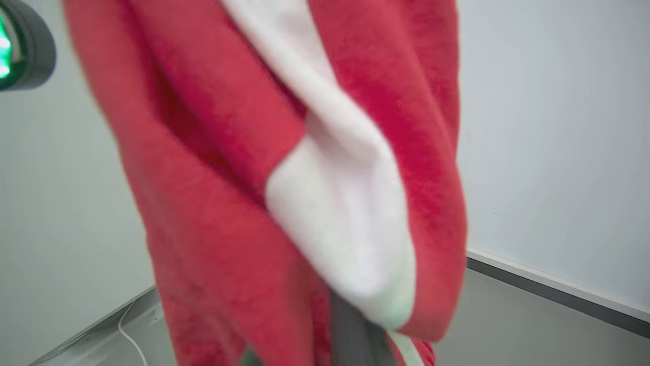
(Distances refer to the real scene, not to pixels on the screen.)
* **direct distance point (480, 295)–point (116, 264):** 89.0 cm
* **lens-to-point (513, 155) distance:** 50.4 cm
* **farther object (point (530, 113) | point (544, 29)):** point (530, 113)
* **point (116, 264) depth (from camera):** 57.3 cm
